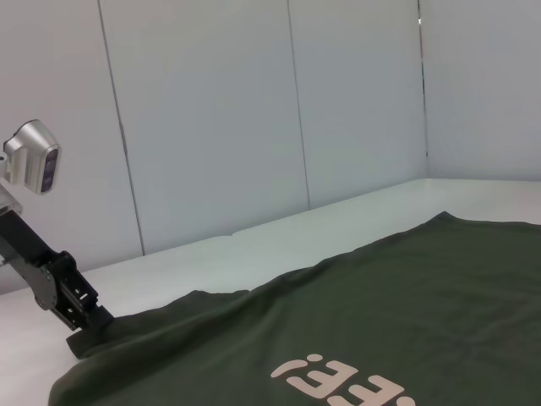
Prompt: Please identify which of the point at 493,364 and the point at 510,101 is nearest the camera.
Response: the point at 493,364

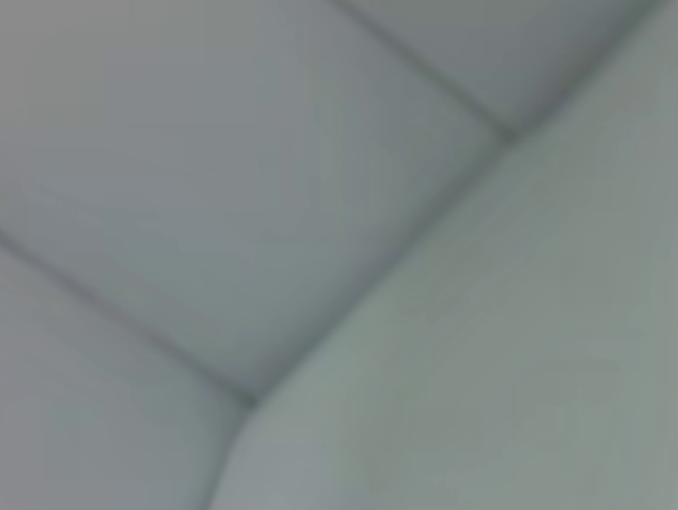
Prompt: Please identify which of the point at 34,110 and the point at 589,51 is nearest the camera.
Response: the point at 589,51

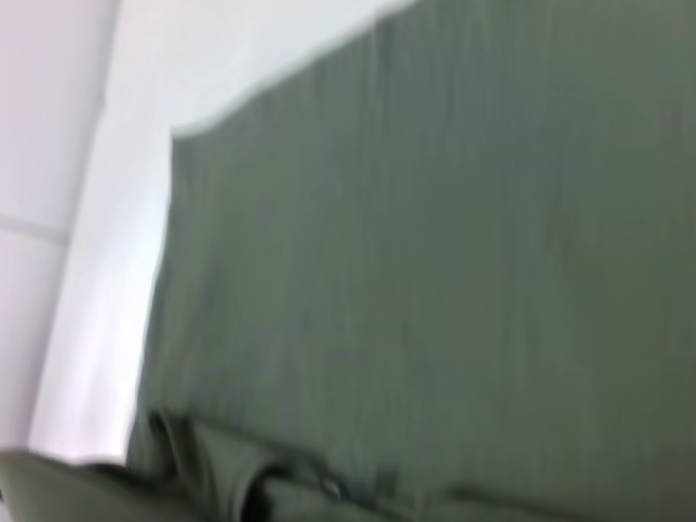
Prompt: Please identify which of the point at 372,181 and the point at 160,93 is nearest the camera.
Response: the point at 372,181

